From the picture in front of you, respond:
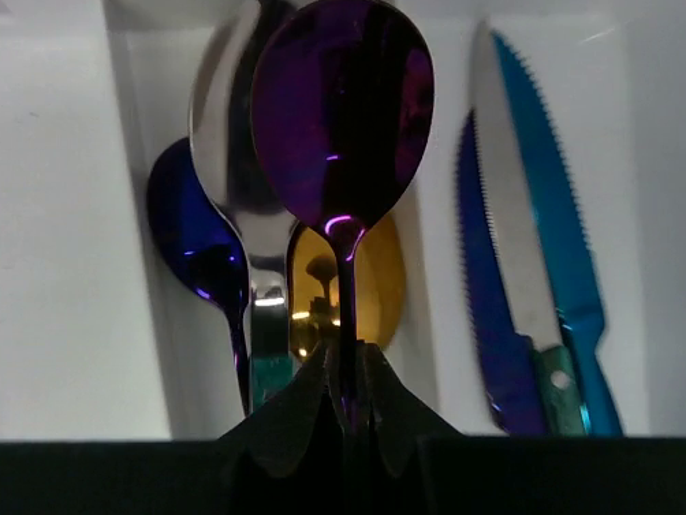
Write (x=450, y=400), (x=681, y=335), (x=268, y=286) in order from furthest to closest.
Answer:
(x=681, y=335) > (x=450, y=400) > (x=268, y=286)

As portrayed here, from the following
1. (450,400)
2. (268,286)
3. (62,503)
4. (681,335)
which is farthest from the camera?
(681,335)

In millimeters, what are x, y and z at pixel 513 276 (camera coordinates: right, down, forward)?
(62, 7, 195)

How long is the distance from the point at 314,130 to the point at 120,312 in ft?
0.320

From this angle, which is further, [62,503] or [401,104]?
[401,104]

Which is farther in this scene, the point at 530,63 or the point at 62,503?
the point at 530,63

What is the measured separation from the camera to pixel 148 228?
0.172 m

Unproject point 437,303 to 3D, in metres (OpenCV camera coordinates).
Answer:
(0.033, 0.016, 0.188)

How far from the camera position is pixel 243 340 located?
0.155 metres

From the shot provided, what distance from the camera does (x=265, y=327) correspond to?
14.9cm

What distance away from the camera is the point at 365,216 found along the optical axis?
122mm

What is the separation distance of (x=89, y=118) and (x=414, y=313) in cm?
12.0

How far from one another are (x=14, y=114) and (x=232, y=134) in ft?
0.246

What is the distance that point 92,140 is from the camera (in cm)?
16.7

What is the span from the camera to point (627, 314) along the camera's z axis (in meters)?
0.209

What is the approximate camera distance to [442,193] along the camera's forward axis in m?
0.188

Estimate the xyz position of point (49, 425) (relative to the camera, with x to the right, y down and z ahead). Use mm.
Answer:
(-94, 54, 169)

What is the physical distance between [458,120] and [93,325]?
13.9 cm

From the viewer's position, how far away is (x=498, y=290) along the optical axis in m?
0.196

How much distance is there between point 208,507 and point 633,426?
0.728 ft

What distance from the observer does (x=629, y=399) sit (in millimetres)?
211

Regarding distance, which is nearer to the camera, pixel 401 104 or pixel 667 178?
pixel 401 104
